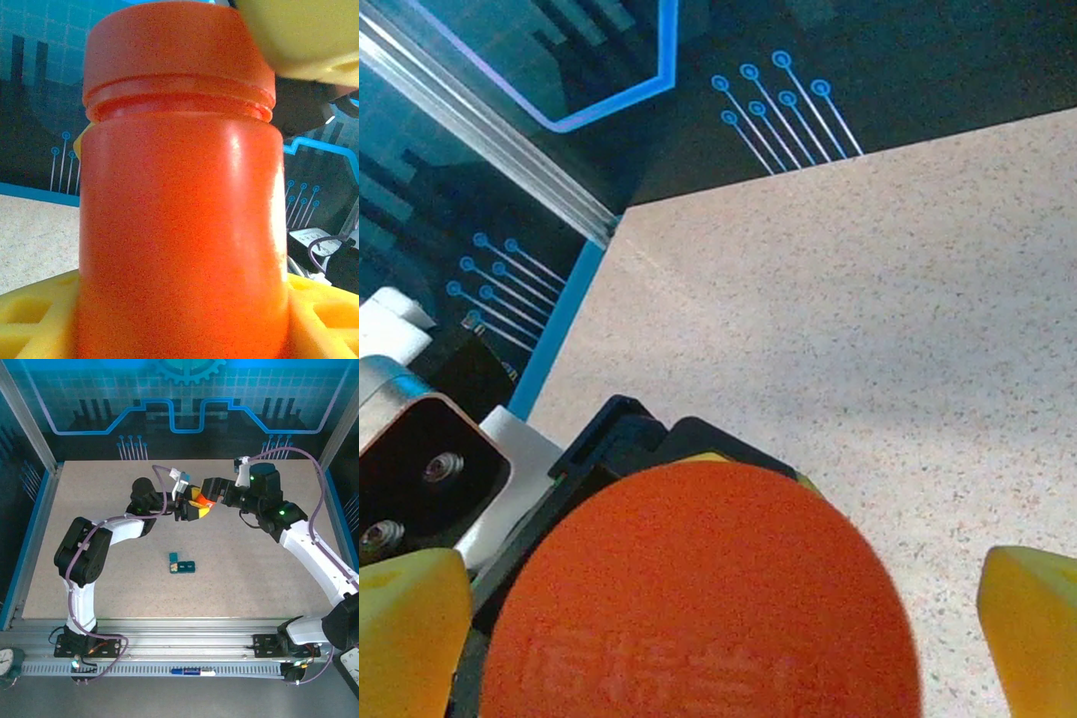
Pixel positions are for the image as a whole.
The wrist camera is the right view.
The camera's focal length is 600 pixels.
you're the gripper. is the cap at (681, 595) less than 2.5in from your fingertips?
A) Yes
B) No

A)

